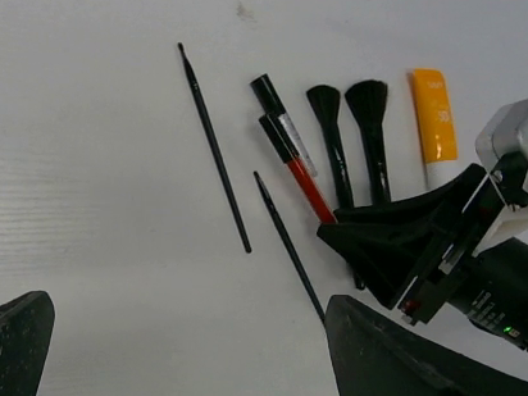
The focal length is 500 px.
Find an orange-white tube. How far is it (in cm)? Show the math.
Pixel: (431, 115)
Opposite edges: (418, 129), (453, 123)
Size in pixels = √((453 − 418)² + (129 − 123)²) = 36 px
Actual size ≈ 3.4 cm
Distance = focal length × actual size ÷ size in pixels = 500 × 3.4 ÷ 36 = 47.2 cm
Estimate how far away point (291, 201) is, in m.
0.400
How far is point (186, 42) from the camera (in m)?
0.364
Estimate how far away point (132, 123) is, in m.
0.343
